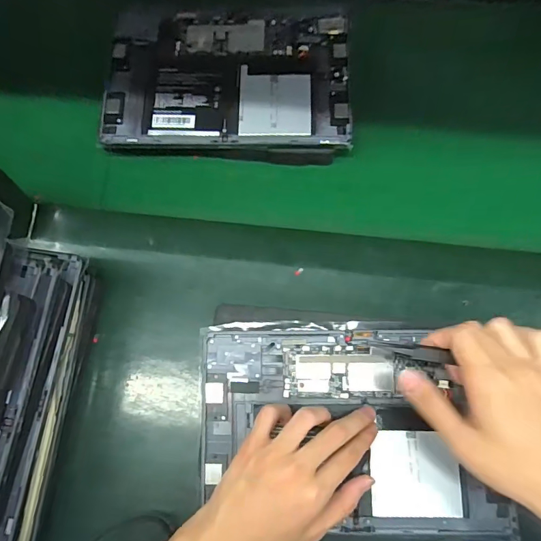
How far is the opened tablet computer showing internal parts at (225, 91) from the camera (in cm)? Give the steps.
Edges: (105, 83), (348, 86)
True span ≈ 25.7 cm
Apparent span = √((348 − 105)² + (86 − 83)²) = 243 px
Focal length ≈ 420 px
Distance = focal length × true span ÷ apparent span = 420 × 25.7 ÷ 243 = 44.4 cm
